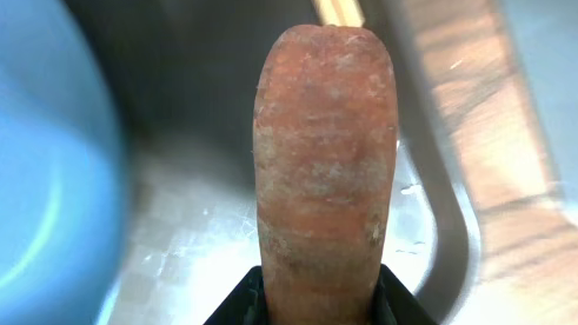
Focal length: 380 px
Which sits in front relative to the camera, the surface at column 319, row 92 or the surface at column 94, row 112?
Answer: surface at column 319, row 92
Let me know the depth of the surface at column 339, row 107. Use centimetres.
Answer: 6.3
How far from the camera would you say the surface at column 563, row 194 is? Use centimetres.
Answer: 16.7
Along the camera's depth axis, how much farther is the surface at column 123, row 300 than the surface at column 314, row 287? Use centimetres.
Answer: 9.2
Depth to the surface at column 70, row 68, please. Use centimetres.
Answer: 14.8
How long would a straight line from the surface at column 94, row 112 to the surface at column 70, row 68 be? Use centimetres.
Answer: 1.8
